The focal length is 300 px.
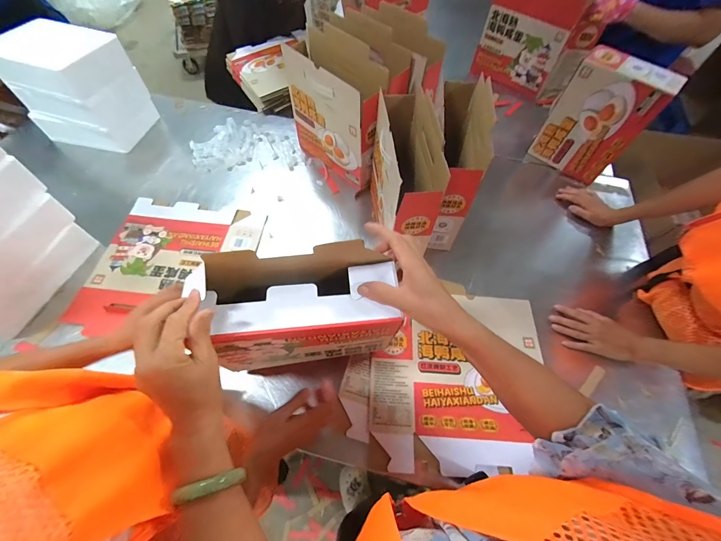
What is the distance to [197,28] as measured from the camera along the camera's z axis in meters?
1.996

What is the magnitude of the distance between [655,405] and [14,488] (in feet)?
3.026

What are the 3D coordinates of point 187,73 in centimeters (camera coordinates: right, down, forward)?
(-128.3, -146.0, 226.4)

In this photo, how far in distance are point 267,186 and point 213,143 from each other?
0.750ft

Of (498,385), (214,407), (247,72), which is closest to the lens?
(214,407)

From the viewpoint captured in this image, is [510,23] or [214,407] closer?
[214,407]

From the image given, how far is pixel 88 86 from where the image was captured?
2.448ft

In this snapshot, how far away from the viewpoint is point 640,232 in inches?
29.69

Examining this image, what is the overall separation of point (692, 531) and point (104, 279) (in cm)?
95.7

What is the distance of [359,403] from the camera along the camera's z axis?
59.3 centimetres

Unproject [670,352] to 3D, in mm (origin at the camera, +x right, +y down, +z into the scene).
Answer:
(586, 154, 577)

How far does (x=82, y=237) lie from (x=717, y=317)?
129.4 cm

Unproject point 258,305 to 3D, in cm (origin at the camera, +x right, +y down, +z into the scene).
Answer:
(-13.1, 4.5, 39.3)

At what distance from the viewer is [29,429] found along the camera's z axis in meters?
0.267

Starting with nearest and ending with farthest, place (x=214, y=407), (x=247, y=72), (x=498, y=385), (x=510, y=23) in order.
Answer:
(x=214, y=407) < (x=498, y=385) < (x=510, y=23) < (x=247, y=72)

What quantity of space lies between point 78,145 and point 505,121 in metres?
1.344

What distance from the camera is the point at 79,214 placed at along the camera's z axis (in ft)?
2.540

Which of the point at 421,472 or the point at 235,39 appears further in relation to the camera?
the point at 235,39

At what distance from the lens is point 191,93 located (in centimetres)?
224.1

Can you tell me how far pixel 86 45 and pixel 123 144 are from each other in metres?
0.245

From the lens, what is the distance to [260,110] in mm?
1056

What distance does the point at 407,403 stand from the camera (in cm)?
58.9

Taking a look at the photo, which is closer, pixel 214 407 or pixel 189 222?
pixel 214 407
